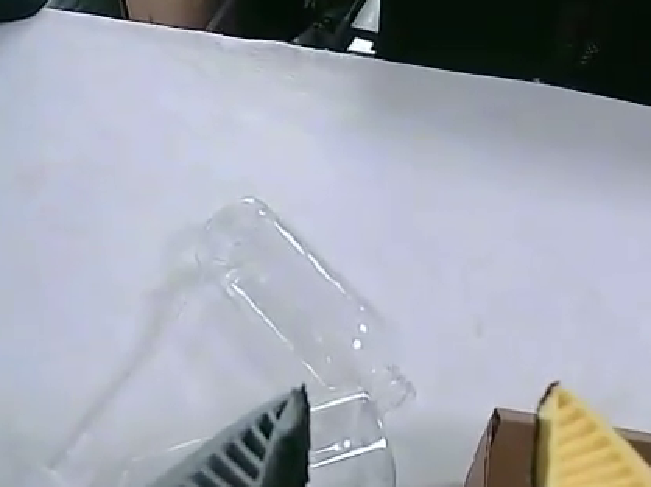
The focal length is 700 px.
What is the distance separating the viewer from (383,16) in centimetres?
56.8

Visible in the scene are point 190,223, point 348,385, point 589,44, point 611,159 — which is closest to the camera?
point 348,385

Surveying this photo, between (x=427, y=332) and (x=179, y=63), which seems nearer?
(x=427, y=332)

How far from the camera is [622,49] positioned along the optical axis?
1.685ft

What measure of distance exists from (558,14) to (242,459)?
0.487 meters

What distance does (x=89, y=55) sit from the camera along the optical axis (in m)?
0.430

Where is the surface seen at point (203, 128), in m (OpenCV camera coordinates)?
(-0.066, -0.063, 0.390)

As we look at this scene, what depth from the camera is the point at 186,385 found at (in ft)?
0.911

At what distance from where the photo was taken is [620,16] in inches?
19.47

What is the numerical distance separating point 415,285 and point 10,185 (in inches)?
7.92

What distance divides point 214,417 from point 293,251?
92 millimetres

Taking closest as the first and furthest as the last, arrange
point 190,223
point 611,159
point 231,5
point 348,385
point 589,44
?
point 348,385, point 190,223, point 611,159, point 589,44, point 231,5

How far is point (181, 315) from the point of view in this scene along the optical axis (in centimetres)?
30.2

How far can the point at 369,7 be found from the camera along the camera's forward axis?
27.24 inches

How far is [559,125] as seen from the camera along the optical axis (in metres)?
0.412

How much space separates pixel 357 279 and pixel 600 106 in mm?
213

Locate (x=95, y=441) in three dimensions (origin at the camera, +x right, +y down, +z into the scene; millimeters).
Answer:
(-84, 72, 260)

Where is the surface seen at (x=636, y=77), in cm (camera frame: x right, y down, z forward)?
(23.7, -12.7, 52.8)

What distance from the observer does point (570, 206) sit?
36.3 cm

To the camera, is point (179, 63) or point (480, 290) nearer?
point (480, 290)

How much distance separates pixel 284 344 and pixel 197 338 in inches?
1.42

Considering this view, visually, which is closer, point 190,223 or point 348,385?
point 348,385

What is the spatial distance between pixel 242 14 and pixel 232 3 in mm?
63
